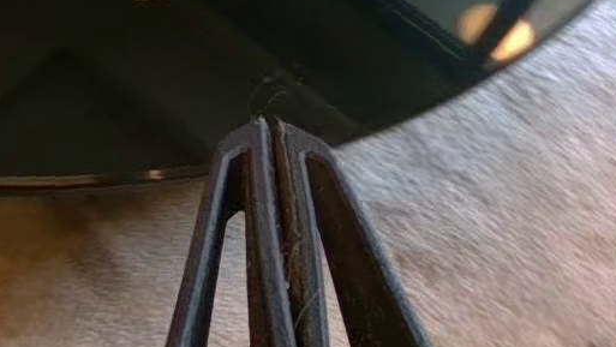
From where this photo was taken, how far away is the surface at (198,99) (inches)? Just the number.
15.3
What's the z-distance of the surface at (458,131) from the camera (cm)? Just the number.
94.6
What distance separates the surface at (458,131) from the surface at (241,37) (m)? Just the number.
0.576
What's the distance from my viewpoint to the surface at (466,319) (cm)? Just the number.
84.4
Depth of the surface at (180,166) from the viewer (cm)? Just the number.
37.0
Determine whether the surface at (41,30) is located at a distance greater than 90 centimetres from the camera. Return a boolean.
false
